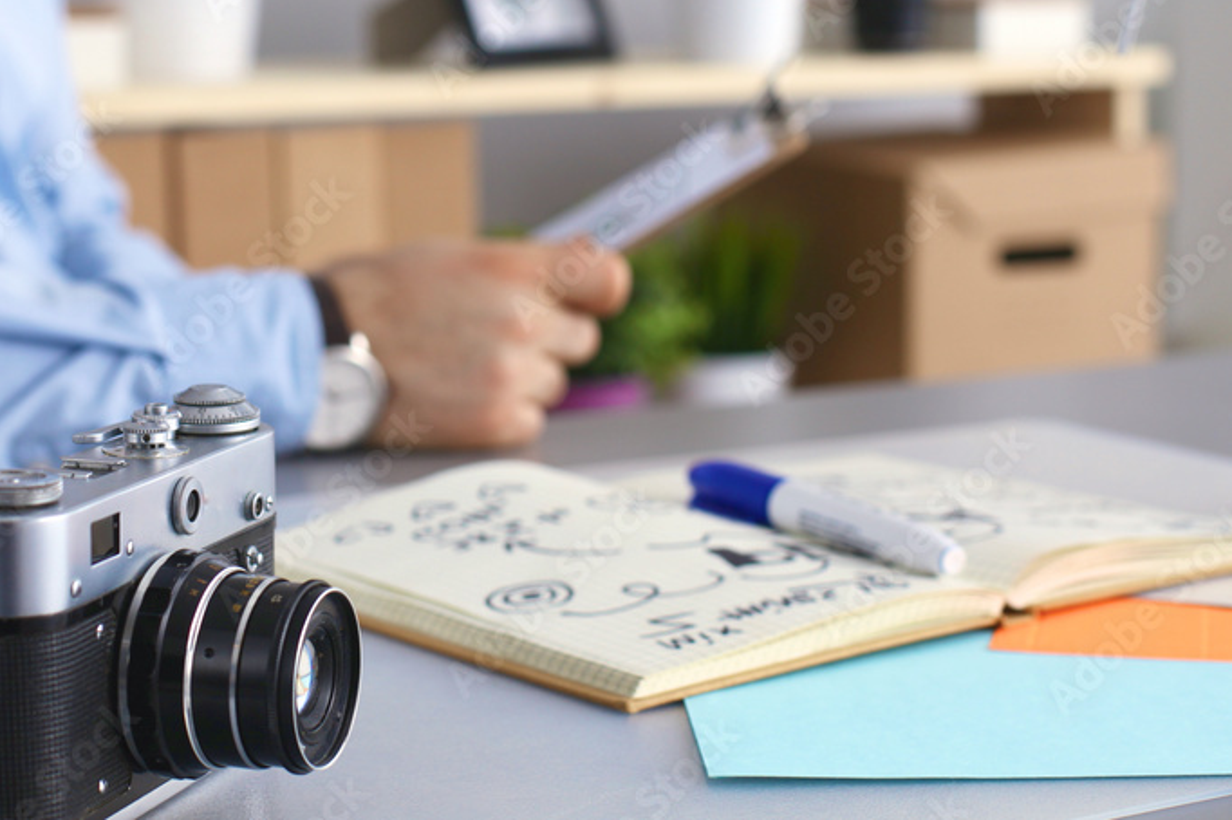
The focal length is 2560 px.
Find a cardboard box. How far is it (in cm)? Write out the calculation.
Position in the image: (970, 253)
Edges: (804, 268), (1158, 242)
Span in pixels = √((1158 − 804)² + (268 − 242)²) = 355 px
True span ≈ 26.4 cm
Depth = focal length × true span / span in pixels = 2560 × 26.4 / 355 = 190.4 cm
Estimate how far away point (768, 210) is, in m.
2.041
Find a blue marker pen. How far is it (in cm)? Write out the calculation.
Position in the image: (822, 519)
Edges: (689, 475), (963, 562)
Span in pixels = √((963 − 689)² + (562 − 475)²) = 287 px
True span ≈ 9.1 cm
Depth = focal length × true span / span in pixels = 2560 × 9.1 / 287 = 81.2 cm
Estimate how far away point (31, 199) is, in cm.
121.9
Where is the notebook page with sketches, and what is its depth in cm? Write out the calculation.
Position in the image: (609, 582)
Edges: (279, 544), (994, 620)
Span in pixels = √((994 − 279)² + (620 − 544)²) = 719 px
True span ≈ 21.6 cm
Depth = focal length × true span / span in pixels = 2560 × 21.6 / 719 = 76.9 cm
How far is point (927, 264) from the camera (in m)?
1.854
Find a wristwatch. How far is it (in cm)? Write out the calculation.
Position in the image: (344, 380)
Edges: (327, 280), (349, 447)
Span in pixels = √((349 − 327)² + (447 − 280)²) = 168 px
True span ≈ 6.6 cm
Depth = focal length × true span / span in pixels = 2560 × 6.6 / 168 = 100.6 cm
